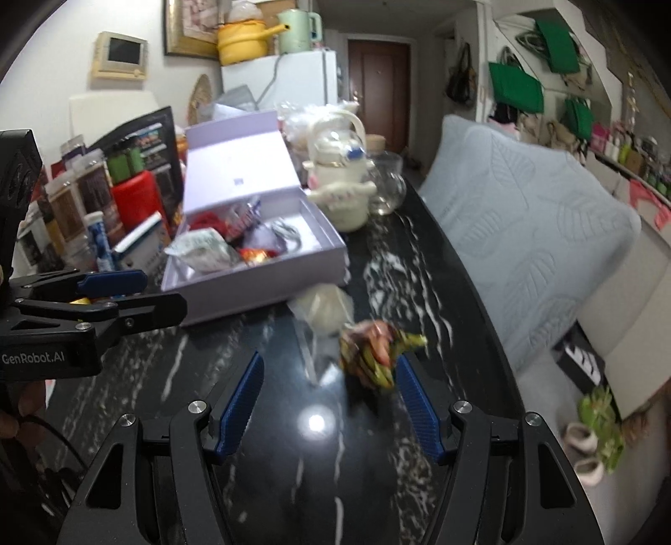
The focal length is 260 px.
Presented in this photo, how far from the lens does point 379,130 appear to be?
3.328 m

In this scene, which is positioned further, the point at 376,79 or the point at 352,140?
the point at 376,79

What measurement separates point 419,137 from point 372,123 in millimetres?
742

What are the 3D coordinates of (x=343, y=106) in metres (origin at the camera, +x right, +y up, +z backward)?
(0.032, 0.422, -0.500)

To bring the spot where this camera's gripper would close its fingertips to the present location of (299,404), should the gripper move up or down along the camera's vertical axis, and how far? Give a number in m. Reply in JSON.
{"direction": "down", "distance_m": 0.068}

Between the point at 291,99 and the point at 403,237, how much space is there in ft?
2.991

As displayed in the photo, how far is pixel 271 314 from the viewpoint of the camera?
294 mm

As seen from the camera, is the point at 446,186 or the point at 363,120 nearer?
the point at 446,186

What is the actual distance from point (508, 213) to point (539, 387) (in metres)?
0.311

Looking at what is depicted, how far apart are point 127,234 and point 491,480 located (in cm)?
60.9

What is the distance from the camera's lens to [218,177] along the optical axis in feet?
1.444

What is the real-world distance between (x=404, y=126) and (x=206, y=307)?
13.260ft

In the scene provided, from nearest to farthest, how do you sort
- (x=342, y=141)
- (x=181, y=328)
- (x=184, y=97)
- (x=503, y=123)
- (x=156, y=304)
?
(x=156, y=304) → (x=181, y=328) → (x=342, y=141) → (x=184, y=97) → (x=503, y=123)

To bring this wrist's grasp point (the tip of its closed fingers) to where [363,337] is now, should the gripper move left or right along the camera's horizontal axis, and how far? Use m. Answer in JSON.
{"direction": "right", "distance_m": 0.024}

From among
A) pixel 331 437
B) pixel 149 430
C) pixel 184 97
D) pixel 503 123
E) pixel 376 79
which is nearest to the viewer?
pixel 149 430

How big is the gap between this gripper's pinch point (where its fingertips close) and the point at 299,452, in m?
0.112

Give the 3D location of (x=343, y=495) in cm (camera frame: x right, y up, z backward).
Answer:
(1.0, -15.9, -14.8)

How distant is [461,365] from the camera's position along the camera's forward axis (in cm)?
23.0

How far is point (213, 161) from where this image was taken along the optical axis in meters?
0.461

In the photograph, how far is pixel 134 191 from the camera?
0.334 metres

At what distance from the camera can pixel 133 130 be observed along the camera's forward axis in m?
0.349

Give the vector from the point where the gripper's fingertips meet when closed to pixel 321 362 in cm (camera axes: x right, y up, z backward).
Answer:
(-1.0, -3.8, -11.5)

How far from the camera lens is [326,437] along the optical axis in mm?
187

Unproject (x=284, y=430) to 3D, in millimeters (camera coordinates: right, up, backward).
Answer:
(-39, -122, -192)

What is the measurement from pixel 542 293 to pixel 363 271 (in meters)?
0.280

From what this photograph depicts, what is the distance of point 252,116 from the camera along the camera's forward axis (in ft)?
1.586

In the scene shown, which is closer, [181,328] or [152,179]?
[181,328]
